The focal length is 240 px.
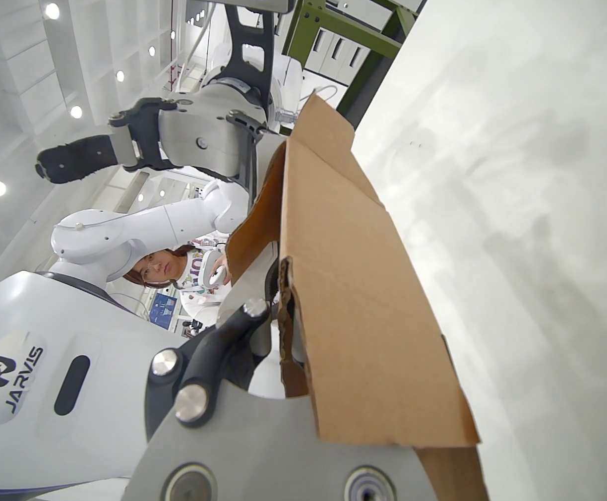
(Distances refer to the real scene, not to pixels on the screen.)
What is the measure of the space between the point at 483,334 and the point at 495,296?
0.121ft

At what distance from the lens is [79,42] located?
3.318 metres

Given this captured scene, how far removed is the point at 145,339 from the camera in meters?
0.360

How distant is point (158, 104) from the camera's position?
136 mm

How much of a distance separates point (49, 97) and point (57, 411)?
569.1 centimetres

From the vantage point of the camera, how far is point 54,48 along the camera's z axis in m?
2.982

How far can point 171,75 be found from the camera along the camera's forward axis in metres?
5.788

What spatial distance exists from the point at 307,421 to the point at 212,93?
199mm

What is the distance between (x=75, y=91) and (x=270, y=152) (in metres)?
6.163

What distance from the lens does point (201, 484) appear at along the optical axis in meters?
0.047

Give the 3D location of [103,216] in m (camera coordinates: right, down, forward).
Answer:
(-0.369, -0.062, 0.398)

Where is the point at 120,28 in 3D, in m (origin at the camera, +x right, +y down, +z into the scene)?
(-3.725, -4.543, 3.978)

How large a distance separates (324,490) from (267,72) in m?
0.240

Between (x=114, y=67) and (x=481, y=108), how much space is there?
6780mm

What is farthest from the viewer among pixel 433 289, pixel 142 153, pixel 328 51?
pixel 328 51

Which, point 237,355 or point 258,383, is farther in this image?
point 258,383

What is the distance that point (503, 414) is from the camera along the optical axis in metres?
0.191

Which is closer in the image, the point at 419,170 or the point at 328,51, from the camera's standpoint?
the point at 419,170

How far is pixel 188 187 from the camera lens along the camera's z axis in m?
5.608

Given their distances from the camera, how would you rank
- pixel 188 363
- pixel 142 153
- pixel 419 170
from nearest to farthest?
1. pixel 188 363
2. pixel 142 153
3. pixel 419 170

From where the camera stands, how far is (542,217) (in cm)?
18.4

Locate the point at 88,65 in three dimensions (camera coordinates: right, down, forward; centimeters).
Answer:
(-400.7, -344.2, 364.2)

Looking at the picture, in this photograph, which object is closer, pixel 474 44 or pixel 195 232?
pixel 474 44
